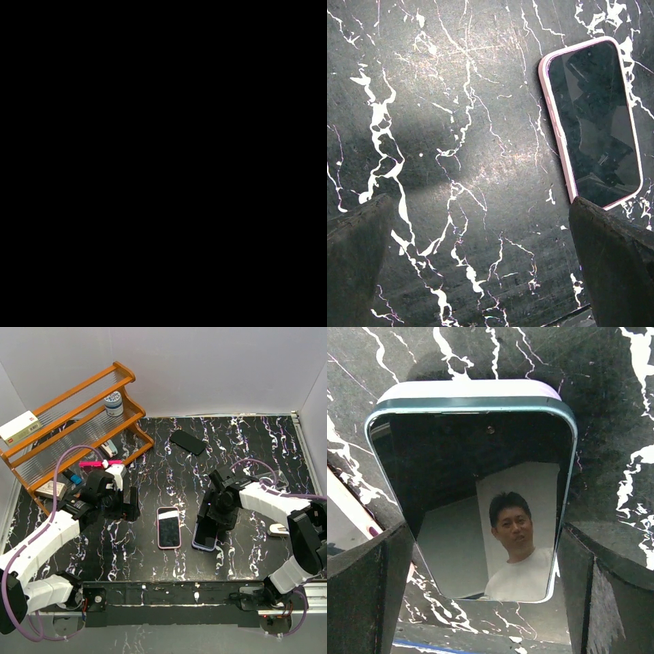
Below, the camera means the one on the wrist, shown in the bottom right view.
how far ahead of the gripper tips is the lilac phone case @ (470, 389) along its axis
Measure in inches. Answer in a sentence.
Depth-wise, along the approach, the lilac phone case @ (470, 389) lies in front of the fingers by 0.5 inches.
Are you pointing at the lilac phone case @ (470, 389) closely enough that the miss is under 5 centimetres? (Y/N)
N
